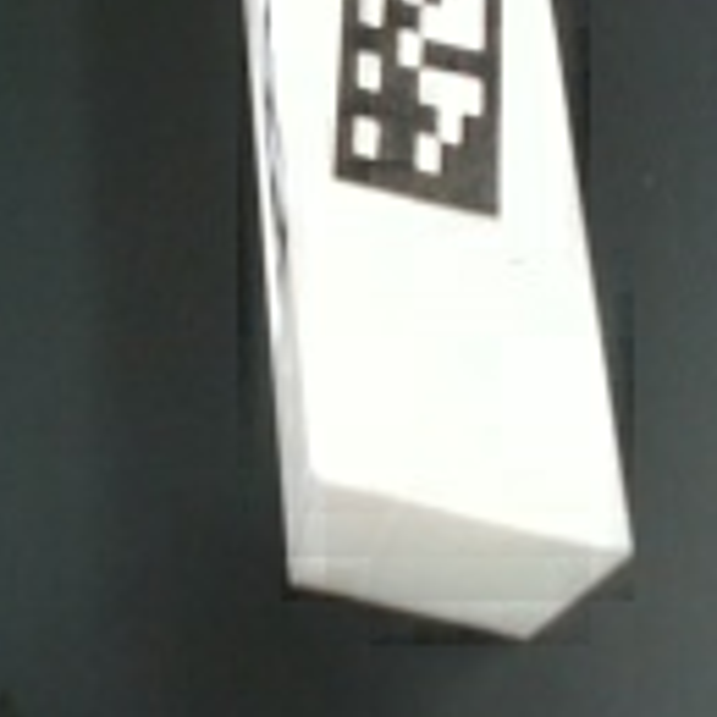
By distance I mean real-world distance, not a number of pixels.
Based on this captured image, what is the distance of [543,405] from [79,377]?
2.63 inches

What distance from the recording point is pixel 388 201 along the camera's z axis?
9.9cm

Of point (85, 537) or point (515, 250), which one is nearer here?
point (515, 250)

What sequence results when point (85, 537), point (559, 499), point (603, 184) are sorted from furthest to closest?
point (603, 184), point (85, 537), point (559, 499)

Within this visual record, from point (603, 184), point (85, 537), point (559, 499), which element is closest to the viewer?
point (559, 499)

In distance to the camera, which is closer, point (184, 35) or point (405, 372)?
point (405, 372)

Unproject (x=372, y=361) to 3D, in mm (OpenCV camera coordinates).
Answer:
(2, 0, 95)

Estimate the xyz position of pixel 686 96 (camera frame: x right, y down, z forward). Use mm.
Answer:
(55, -25, 148)

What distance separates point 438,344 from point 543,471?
14mm

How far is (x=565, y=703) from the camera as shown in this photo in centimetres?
12.6

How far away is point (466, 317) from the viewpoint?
3.84 inches

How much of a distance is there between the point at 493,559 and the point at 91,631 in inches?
2.17

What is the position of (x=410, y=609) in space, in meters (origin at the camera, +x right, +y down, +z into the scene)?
(0.007, 0.020, 0.124)

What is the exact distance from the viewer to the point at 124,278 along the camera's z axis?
128mm

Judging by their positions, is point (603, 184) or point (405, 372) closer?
point (405, 372)

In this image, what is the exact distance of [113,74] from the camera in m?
0.13

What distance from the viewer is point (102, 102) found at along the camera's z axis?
0.13 meters

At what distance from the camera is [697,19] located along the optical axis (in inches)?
5.97

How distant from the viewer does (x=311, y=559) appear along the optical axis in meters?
0.12

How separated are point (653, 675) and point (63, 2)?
106mm

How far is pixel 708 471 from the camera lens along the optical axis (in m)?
0.14
